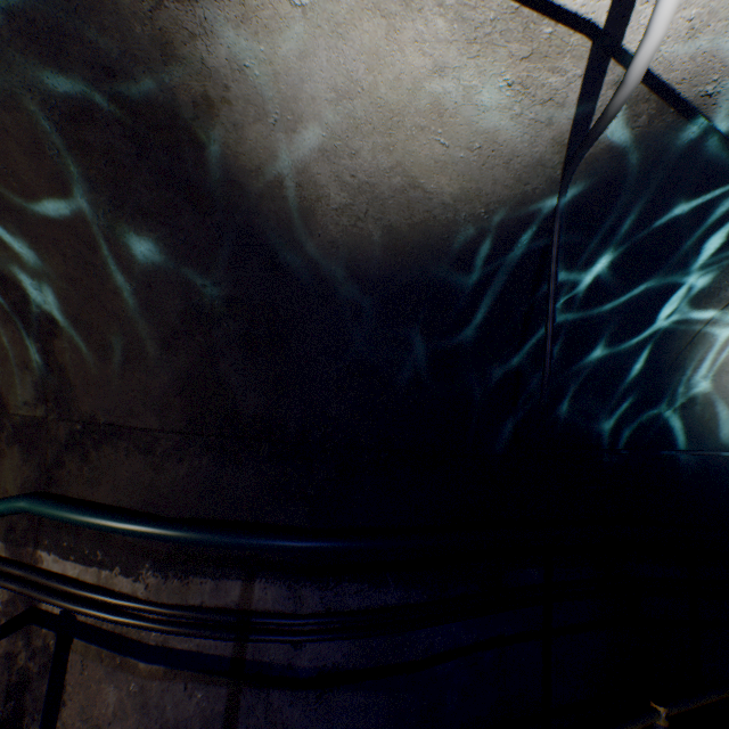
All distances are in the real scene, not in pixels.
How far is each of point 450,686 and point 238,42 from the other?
3980mm

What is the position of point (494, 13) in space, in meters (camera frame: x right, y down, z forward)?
(0.45, -1.21, 1.25)

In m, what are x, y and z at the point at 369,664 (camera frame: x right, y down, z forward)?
(0.03, 2.02, 2.46)

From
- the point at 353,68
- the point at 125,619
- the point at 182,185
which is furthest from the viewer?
the point at 125,619

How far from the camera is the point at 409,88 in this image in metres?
1.46

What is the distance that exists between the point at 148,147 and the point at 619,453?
4.13m

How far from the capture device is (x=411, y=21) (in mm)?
1278

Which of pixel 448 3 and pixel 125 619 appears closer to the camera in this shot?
pixel 448 3

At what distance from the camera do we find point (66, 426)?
2691 mm

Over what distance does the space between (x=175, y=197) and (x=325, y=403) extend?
1400mm

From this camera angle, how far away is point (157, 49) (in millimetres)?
1385

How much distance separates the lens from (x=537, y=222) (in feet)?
6.64

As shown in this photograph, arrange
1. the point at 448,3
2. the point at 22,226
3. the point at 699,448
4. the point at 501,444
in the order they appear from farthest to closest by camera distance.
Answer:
the point at 699,448 > the point at 501,444 > the point at 22,226 > the point at 448,3

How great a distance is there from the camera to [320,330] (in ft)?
7.25

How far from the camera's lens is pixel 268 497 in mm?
2406

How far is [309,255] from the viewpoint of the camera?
6.50ft

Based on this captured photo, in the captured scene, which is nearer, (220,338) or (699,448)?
(220,338)

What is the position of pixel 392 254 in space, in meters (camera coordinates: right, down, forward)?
(0.16, -0.61, 2.03)

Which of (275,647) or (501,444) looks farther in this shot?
(501,444)

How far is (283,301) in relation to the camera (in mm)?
2133

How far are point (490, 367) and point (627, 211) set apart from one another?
122 cm

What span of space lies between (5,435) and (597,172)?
446 centimetres

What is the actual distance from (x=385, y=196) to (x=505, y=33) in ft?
2.40
